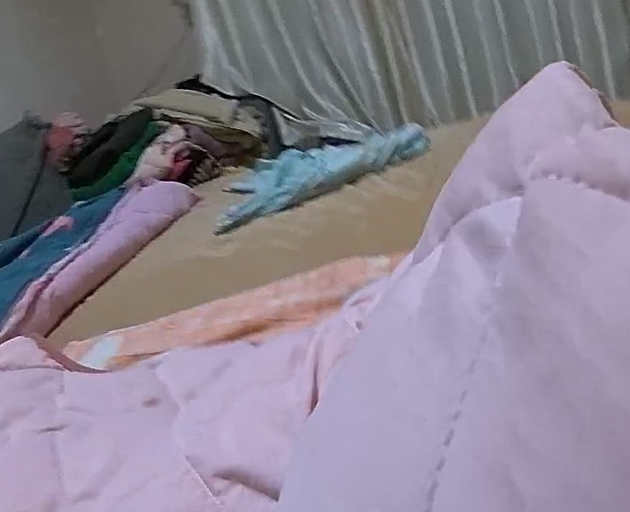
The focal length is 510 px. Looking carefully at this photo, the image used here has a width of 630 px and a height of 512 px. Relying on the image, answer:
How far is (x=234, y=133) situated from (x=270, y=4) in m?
0.791

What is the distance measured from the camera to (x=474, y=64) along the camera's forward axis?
235.1cm

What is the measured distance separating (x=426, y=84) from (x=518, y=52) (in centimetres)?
49.7

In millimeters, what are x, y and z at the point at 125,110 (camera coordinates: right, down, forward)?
(-898, -715, 2221)

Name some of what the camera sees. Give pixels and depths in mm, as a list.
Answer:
- jacket [614, 453]: 43 mm

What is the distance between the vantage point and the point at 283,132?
2.629 m

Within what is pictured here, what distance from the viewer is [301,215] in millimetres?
943

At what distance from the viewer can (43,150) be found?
6.372 ft

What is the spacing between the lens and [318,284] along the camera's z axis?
58.4cm

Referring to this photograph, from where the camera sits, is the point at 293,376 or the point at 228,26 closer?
the point at 293,376

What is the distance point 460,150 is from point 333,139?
1.394 metres

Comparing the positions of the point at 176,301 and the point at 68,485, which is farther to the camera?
the point at 176,301

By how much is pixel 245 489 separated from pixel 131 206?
4.398 ft

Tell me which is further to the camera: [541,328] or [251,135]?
[251,135]

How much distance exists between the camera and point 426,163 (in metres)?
1.049

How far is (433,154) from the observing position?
1.120m

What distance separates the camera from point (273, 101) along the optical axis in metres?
2.610

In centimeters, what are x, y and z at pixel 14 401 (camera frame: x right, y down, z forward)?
(-16.1, 6.5, 22.6)
